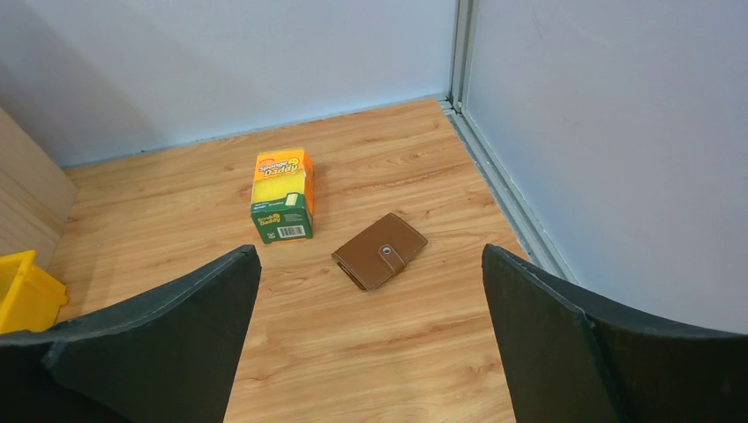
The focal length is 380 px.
Right or left: which direction should I push the yellow plastic bin at (32, 293) to widen its gap from the photo's centre line? Left.
To tow the yellow plastic bin at (32, 293) closer to the centre of the photo, which side of it should the rope be tied to, right or left? Right.
